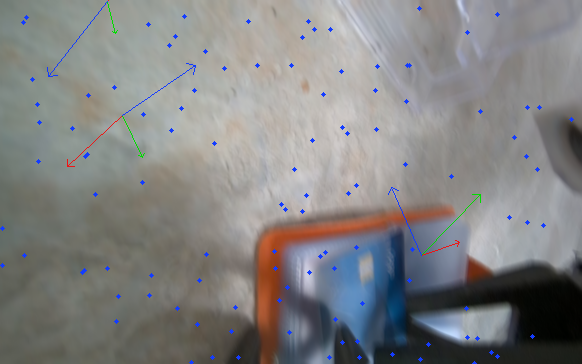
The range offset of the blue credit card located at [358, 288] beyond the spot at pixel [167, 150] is 37mm.
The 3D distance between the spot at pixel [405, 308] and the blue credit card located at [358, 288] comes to 47mm.
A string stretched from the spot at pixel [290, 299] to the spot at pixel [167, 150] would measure 70mm.
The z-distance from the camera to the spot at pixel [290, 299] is 96mm.
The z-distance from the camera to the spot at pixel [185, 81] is 75mm.
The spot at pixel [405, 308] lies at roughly 134mm from the camera.
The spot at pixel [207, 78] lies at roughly 78mm from the camera.
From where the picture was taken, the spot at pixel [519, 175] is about 232mm away.
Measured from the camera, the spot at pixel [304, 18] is 94mm away.
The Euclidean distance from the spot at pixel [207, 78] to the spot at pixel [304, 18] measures 44mm.
